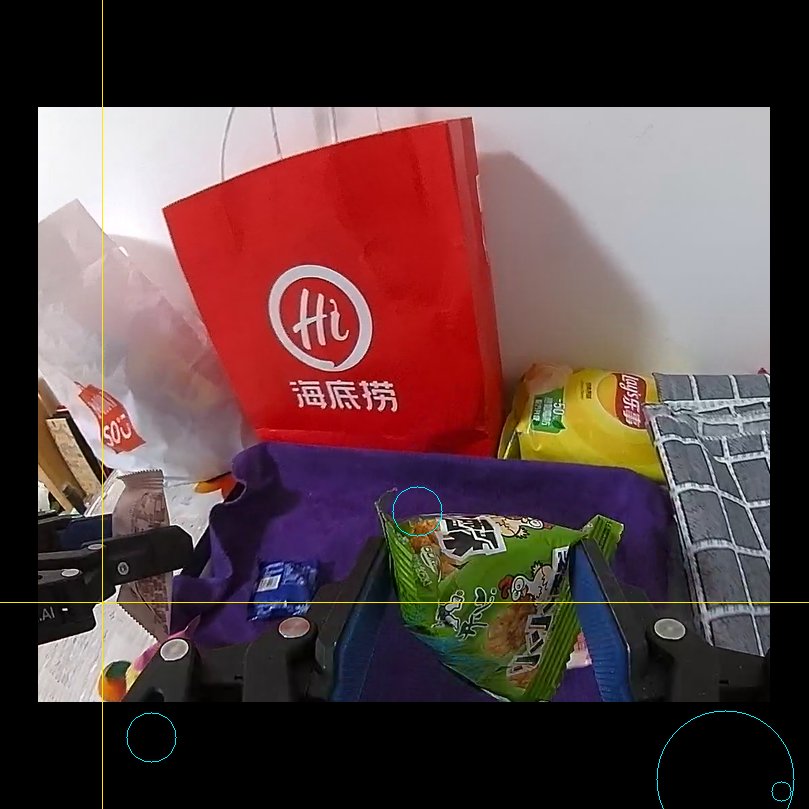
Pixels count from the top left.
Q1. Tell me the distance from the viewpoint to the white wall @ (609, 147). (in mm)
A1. 250 mm

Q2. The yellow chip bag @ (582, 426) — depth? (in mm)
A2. 305 mm

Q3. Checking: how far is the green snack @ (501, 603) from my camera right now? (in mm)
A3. 101 mm

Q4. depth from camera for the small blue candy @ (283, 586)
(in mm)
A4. 269 mm

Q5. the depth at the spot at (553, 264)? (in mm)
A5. 324 mm

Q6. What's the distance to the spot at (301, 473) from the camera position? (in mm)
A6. 371 mm

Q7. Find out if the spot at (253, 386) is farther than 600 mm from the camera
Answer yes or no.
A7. no

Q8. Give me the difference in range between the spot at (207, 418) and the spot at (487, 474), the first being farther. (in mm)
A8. 71 mm

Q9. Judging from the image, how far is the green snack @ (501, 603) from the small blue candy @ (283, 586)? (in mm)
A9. 215 mm

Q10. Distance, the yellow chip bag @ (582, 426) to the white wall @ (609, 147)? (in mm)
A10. 226 mm

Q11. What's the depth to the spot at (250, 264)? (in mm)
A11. 272 mm

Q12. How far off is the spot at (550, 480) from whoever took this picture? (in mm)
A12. 290 mm

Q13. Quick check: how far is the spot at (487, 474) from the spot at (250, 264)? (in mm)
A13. 232 mm

